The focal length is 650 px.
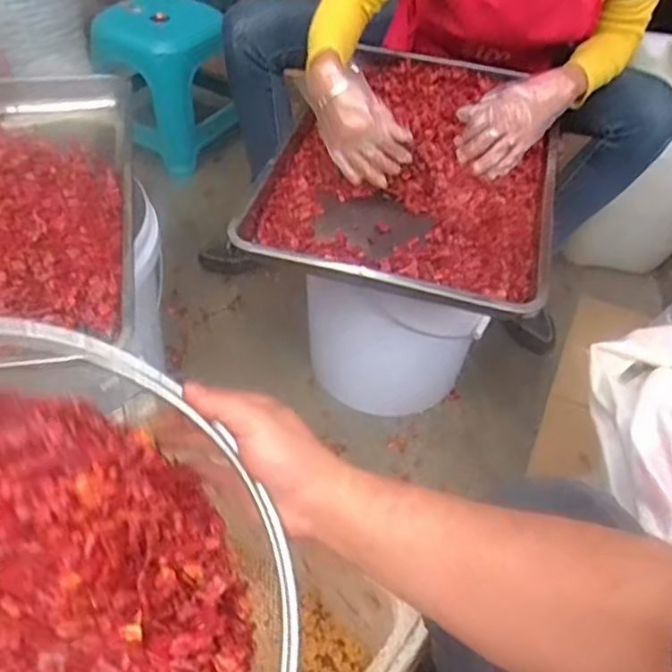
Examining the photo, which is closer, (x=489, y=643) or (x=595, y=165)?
(x=489, y=643)

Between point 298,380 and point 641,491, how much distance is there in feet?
2.107

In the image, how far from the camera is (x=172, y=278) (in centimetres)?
133.9

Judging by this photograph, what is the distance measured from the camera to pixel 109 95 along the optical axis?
1026mm

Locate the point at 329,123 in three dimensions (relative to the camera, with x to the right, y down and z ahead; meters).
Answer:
(-0.009, -0.273, 0.835)

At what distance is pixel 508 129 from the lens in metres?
0.880

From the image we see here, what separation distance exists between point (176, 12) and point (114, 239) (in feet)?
3.078

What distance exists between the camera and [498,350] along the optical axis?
1263mm

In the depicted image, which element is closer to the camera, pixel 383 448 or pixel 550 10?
pixel 550 10

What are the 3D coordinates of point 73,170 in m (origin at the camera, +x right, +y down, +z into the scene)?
(-0.352, -0.223, 0.872)

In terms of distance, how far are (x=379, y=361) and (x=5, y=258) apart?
0.564 m

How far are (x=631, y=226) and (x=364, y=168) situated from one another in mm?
735

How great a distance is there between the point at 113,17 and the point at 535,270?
1.168 metres

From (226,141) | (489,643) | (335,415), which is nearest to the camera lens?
(489,643)

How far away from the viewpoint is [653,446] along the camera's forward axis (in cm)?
63.6

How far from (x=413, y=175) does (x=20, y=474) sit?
63.3cm

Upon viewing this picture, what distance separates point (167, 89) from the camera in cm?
140.7

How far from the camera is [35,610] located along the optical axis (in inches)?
15.81

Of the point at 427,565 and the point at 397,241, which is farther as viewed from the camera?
the point at 397,241

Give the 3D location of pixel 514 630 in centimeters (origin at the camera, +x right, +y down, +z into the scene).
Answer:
(10.2, 16.8, 37.1)

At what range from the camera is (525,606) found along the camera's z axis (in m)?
0.367

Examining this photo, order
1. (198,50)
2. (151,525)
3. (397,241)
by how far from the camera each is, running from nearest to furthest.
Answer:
(151,525), (397,241), (198,50)

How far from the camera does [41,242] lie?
0.729 meters
